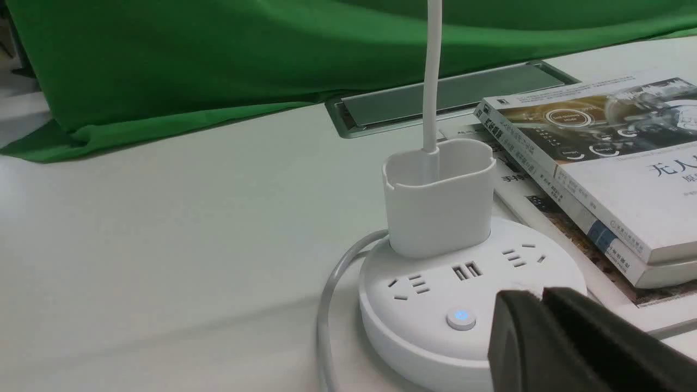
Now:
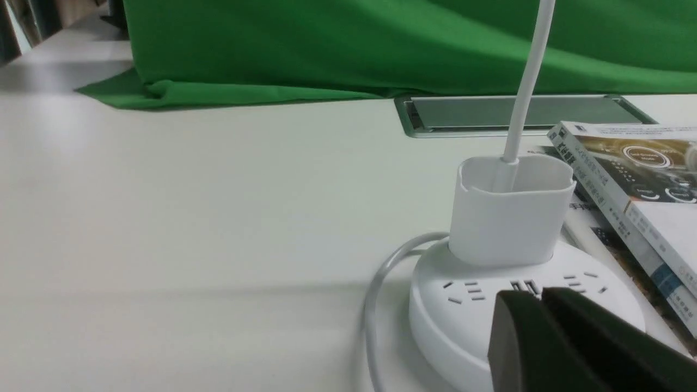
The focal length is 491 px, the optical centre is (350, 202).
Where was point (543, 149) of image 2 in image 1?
[473, 127]
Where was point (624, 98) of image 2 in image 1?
[545, 62]
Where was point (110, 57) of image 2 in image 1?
[30, 110]
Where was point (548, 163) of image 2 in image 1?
[467, 146]
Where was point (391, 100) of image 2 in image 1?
[321, 104]
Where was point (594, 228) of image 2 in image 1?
[530, 197]
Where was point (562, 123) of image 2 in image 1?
[484, 99]
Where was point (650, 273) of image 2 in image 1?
[587, 231]
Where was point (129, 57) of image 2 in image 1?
[47, 109]
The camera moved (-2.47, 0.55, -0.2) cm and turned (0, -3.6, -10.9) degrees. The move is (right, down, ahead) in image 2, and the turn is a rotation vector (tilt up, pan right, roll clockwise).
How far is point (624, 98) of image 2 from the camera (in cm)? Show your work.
Match in image 1: (545, 62)
Lens distortion: small
With the camera's turn undone = (545, 62) rotated by (0, 3.6, 10.9) degrees = (605, 101)
Parallax in x = 605 − 624 = -19 px
Pixels from centre = 605 − 350 = 255 px
Depth = (focal length × move right − pixels from centre × move ahead) / parallax = (491 × (-2.47) − 255 × (-0.2)) / (-19) = (-1212.77 − (-51)) / (-19) = -1161.77 / (-19) = 61.1 cm
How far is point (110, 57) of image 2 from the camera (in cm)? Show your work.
Match in image 1: (30, 110)
Lens distortion: small
With the camera's turn undone = (30, 110) rotated by (0, 3.6, 10.9) degrees = (94, 59)
Parallax in x = 94 − 110 = -16 px
Pixels from centre = 94 − 350 = -256 px
Depth = (focal length × move right − pixels from centre × move ahead) / parallax = (491 × (-2.47) − (-256) × (-0.2)) / (-16) = (-1212.77 − 51.2) / (-16) = -1263.97 / (-16) = 79.0 cm
